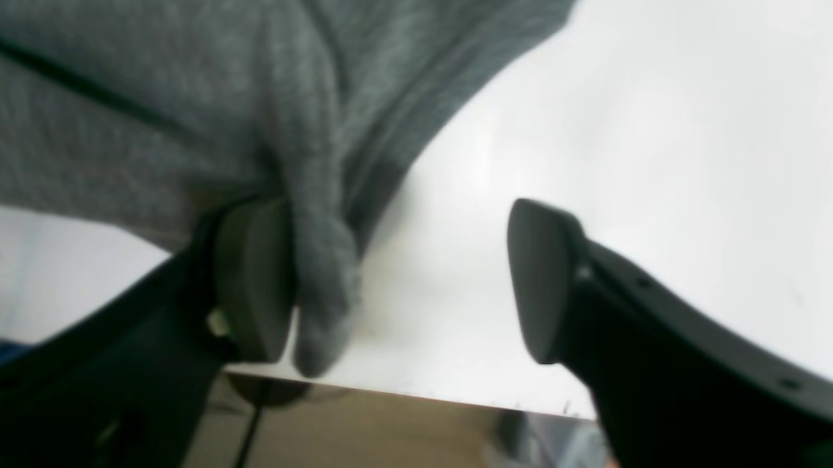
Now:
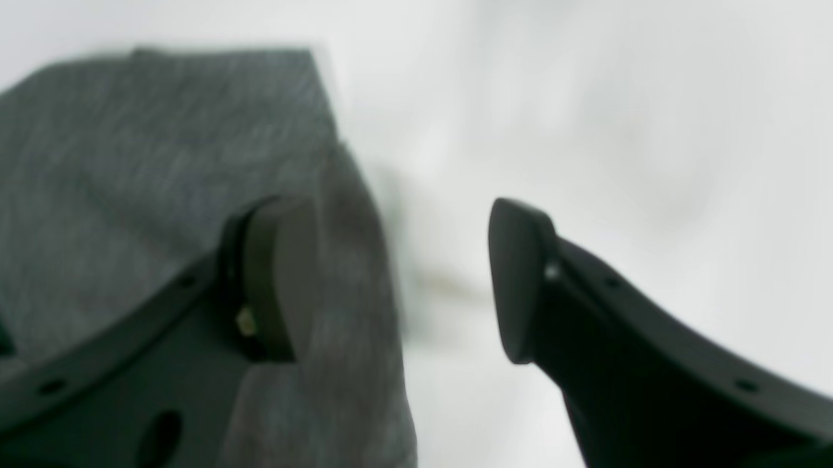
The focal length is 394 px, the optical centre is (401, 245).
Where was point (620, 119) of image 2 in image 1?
out of view
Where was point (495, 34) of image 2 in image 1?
out of view
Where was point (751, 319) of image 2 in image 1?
out of view
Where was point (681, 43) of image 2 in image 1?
out of view
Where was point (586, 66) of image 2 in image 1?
out of view
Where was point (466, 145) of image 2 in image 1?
out of view
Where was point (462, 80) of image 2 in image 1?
out of view
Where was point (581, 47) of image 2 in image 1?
out of view
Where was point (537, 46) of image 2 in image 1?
out of view
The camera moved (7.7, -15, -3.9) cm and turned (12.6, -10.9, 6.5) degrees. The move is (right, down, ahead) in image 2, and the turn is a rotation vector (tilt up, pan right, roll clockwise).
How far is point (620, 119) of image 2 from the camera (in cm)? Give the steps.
Same point in image 1: out of view, so can't triangulate
Depth by eye ≈ 19.3 cm
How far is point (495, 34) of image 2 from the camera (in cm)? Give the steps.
Same point in image 1: out of view, so can't triangulate
Depth by eye ≈ 19.2 cm
